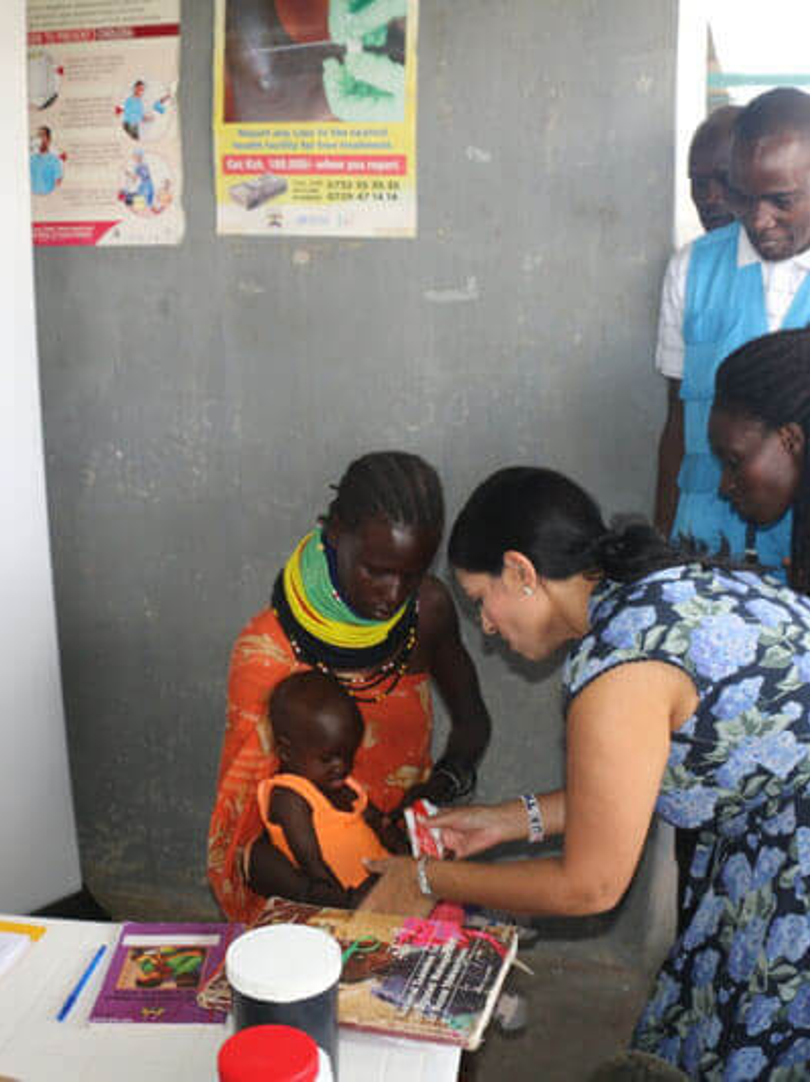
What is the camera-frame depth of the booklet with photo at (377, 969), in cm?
159.4
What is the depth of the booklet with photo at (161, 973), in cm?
163.4
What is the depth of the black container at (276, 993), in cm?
121.4
